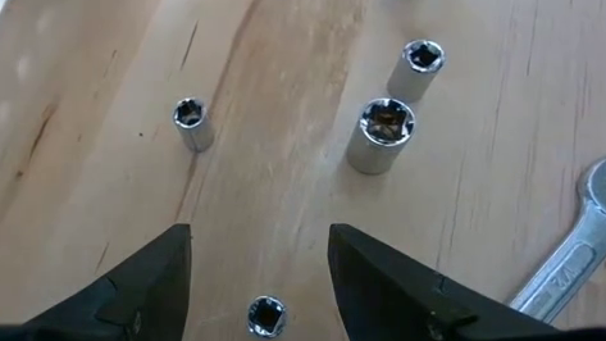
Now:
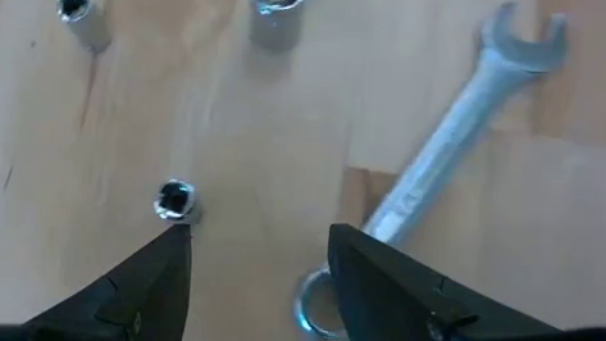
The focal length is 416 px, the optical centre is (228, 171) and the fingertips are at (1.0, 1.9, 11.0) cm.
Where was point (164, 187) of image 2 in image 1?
[255, 302]
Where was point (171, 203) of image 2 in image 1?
[259, 318]
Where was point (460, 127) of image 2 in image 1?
[560, 276]
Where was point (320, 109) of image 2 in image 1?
[410, 232]
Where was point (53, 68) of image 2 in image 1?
[155, 160]
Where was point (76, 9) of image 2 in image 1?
[188, 114]
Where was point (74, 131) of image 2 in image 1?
[170, 218]
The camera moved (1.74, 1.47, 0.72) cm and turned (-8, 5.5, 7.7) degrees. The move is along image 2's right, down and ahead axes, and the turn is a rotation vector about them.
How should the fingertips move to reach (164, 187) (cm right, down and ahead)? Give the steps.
Match in image 1: (255, 302)
Lens distortion: small
With the camera's turn undone = (255, 302) rotated by (8, -5.5, -7.7) degrees = (228, 238)
Parallax in x = 228 - 164 = 64 px
Pixels from centre = 228 - 228 = 0 px
Depth = (focal length × move right - pixels from centre × move ahead) / parallax = (416 × 1.74 - 0 × 0.72) / 64 = (723.84 - 0) / 64 = 723.84 / 64 = 11.3 cm
Right of the camera = (x - centre x) × depth / focal length = (164 - 228) × 11.3 / 416 = -1.7 cm
Down from the camera = (y - centre y) × depth / focal length = (187 - 171) × 11.3 / 416 = 0.4 cm
Offset = (right, down, depth) - fingertips = (-1.7, 0.4, 11.3) - (1.0, 1.9, 11.0) = (-2.7, -1.5, 0.3) cm
Is that point where the fingertips would close? maybe
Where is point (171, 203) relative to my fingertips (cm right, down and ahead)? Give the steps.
Match in image 1: (259, 318)
Lens distortion: small
With the camera's turn undone = (259, 318) rotated by (8, -5.5, -7.7) degrees = (233, 252)
Parallax in x = 233 - 171 = 62 px
Pixels from centre = 233 - 228 = 5 px
Depth = (focal length × move right - pixels from centre × move ahead) / parallax = (416 × 1.74 - 5 × 0.72) / 62 = (723.84 - 3.6) / 62 = 720.24 / 62 = 11.6 cm
Right of the camera = (x - centre x) × depth / focal length = (171 - 228) × 11.6 / 416 = -1.6 cm
Down from the camera = (y - centre y) × depth / focal length = (203 - 171) × 11.6 / 416 = 0.9 cm
Offset = (right, down, depth) - fingertips = (-1.6, 0.9, 11.6) - (1.0, 1.9, 11.0) = (-2.6, -1.0, 0.6) cm
Is that point where the fingertips would close? maybe
